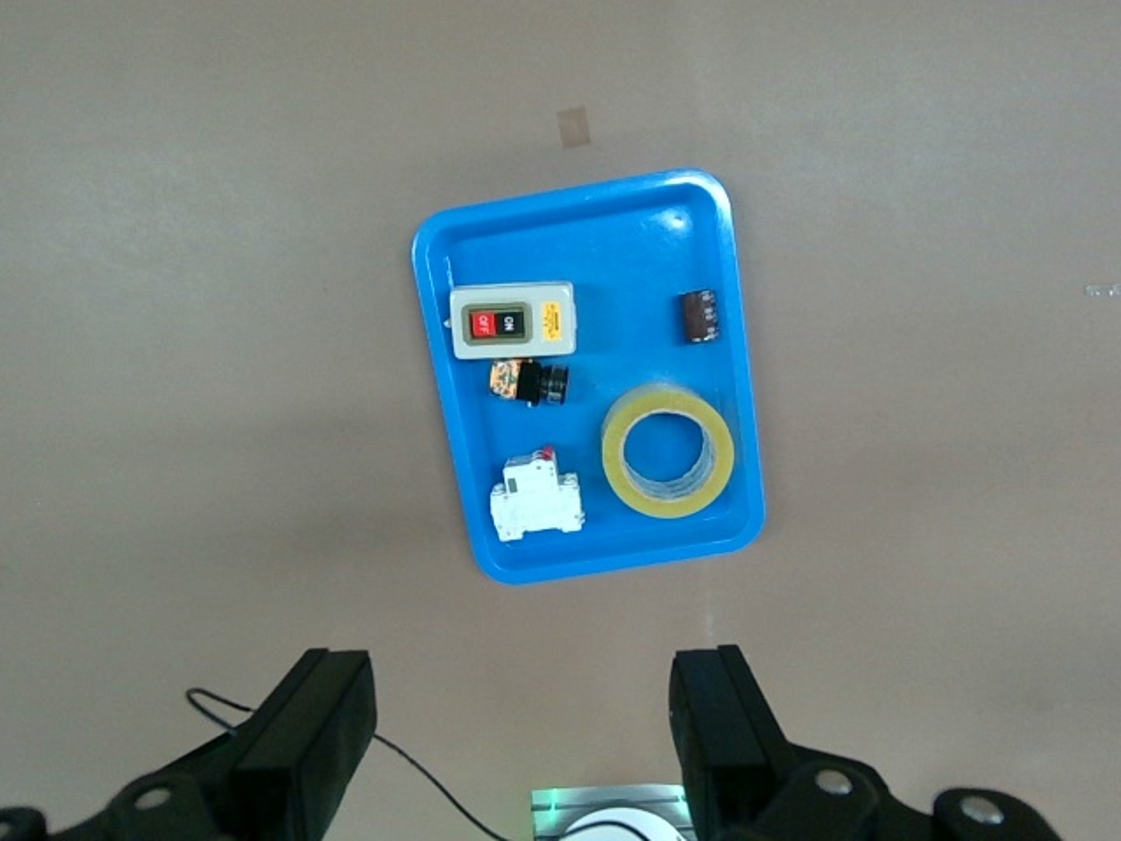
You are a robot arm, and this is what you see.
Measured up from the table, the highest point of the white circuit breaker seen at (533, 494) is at 4 centimetres.
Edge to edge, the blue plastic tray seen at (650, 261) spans 27 centimetres.
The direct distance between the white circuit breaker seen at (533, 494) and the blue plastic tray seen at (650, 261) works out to 23 centimetres.
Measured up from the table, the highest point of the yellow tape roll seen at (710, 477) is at 5 centimetres.
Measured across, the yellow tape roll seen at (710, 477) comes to 11 centimetres.
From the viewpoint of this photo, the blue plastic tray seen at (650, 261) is 59 centimetres away.
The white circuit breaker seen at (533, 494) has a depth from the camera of 60 centimetres.
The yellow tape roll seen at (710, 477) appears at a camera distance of 59 centimetres.
